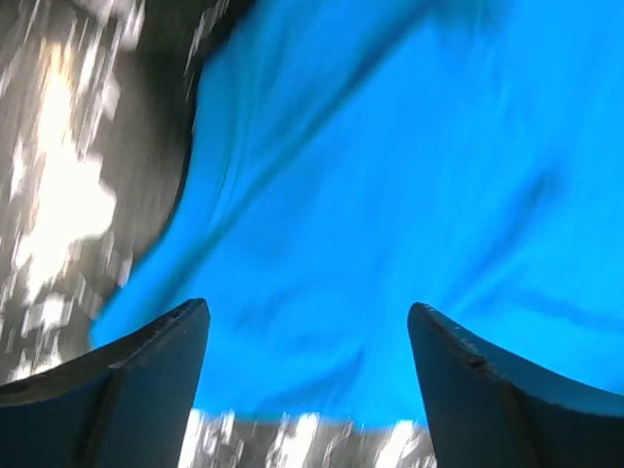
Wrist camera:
[request] How far forward is the blue cloth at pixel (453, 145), measured from the fingertips along where the gripper points? Give it in centimeters.
[reply] 10.8 centimetres
[request] Identify whether the blue cloth is left or right of the gripper in the image.
[reply] right
